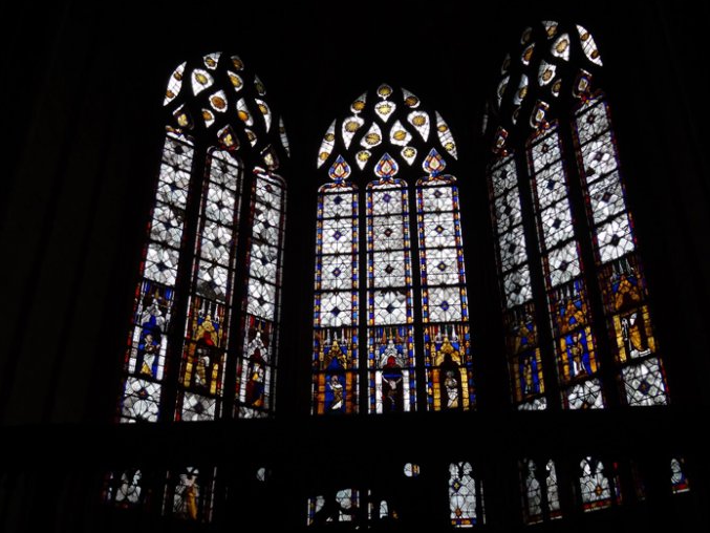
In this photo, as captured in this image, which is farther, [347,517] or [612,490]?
[347,517]

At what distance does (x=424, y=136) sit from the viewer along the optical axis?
454 inches

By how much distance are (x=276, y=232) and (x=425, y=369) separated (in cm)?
246

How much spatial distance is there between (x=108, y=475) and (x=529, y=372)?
4.03 meters

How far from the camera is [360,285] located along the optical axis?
33.7ft

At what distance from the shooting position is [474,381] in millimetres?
9312

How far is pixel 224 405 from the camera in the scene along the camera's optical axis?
9032 mm

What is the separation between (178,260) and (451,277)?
2920 millimetres

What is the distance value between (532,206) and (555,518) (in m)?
3.38

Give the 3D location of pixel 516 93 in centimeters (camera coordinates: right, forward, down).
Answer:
(189, 1099, -202)

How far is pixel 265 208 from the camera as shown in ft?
35.4

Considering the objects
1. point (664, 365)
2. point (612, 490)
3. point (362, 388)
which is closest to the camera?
point (612, 490)

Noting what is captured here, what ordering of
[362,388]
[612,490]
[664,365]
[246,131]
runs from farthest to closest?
[246,131] > [362,388] > [664,365] > [612,490]

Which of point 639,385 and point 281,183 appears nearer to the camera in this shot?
point 639,385

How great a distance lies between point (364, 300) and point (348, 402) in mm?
1255

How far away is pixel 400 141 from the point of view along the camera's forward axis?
1159cm

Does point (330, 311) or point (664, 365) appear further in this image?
point (330, 311)

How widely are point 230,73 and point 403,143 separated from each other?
230 centimetres

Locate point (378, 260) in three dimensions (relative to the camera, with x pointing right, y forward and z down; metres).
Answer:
(0.26, 10.50, -0.06)

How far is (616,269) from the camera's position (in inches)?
346

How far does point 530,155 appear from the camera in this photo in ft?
34.1

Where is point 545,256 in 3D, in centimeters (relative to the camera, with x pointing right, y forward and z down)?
(194, 955, -10)

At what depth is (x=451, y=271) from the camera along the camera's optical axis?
1023 centimetres
